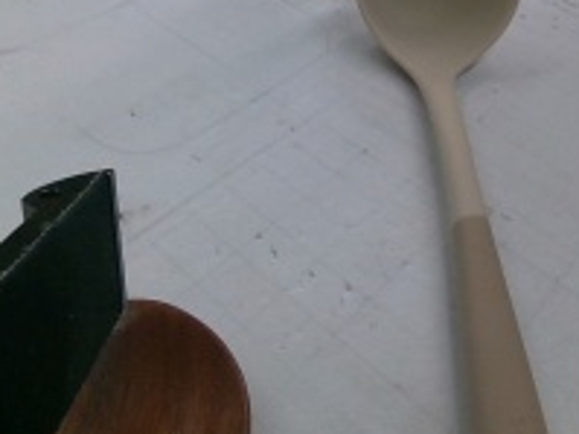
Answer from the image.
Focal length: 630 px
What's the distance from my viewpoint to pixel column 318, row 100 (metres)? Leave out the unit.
0.297

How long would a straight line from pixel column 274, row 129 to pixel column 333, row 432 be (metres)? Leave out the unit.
0.136

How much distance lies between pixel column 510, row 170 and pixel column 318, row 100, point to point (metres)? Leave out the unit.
0.093

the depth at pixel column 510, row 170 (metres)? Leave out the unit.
0.279

